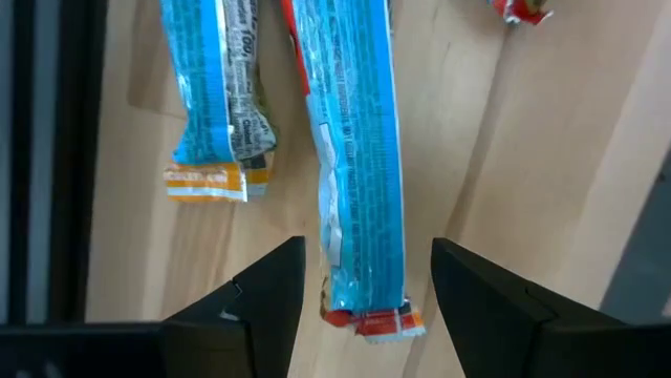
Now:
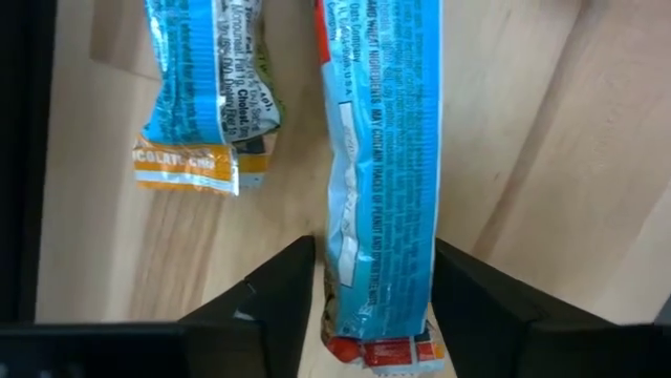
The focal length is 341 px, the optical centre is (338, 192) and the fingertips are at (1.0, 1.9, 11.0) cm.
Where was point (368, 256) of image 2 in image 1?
[350, 240]
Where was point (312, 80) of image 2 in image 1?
[299, 108]
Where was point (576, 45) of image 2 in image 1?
[506, 67]
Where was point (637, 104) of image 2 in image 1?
[562, 109]
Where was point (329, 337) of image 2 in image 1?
[326, 312]
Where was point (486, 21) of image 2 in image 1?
[432, 53]
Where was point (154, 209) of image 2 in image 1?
[181, 218]
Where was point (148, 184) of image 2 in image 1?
[176, 197]
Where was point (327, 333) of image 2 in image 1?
[324, 308]
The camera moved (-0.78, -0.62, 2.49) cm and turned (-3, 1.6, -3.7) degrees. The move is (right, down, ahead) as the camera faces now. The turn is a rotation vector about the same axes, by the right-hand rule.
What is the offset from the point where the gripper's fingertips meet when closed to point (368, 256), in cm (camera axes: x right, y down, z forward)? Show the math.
Same point in image 1: (350, 240)
Lens distortion: small
With the camera's turn undone = (350, 240) rotated by (3, -1.6, 3.7) degrees = (338, 222)
Parallax in y = 222 - 256 = -34 px
Pixels from centre = 222 - 192 = 30 px
Depth = (focal length · move down - pixels from centre · move ahead) / parallax = (341 · (-0.62) - 30 · 2.49) / (-34) = (-211.42 - 74.7) / (-34) = -286.12 / (-34) = 8.4 cm
Right of the camera = (x - centre x) · depth / focal length = (368 - 338) · 8.4 / 341 = 0.7 cm
Down from the camera = (y - centre y) · depth / focal length = (256 - 192) · 8.4 / 341 = 1.6 cm
From the fingertips = (right, down, depth) - fingertips = (0.7, 1.6, 8.4) - (1.0, 1.9, 11.0) = (-0.3, -0.3, -2.6) cm
Would closing now pinch that exact spot? maybe
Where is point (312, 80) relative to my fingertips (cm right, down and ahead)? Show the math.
Same point in image 1: (299, 108)
Lens distortion: small
With the camera's turn undone = (299, 108) rotated by (3, -1.6, 3.7) degrees = (295, 86)
Parallax in x = 295 - 312 = -17 px
Pixels from centre = 295 - 338 = -43 px
Depth = (focal length · move right - pixels from centre · move ahead) / parallax = (341 · (-0.78) - (-43) · 2.49) / (-17) = (-265.98 - (-107.07)) / (-17) = -158.91 / (-17) = 9.3 cm
Right of the camera = (x - centre x) · depth / focal length = (312 - 338) · 9.3 / 341 = -0.7 cm
Down from the camera = (y - centre y) · depth / focal length = (80 - 192) · 9.3 / 341 = -3.1 cm
From the fingertips = (right, down, depth) - fingertips = (-0.7, -3.1, 9.3) - (1.0, 1.9, 11.0) = (-1.7, -5.0, -1.7) cm
Would closing now pinch that exact spot? no
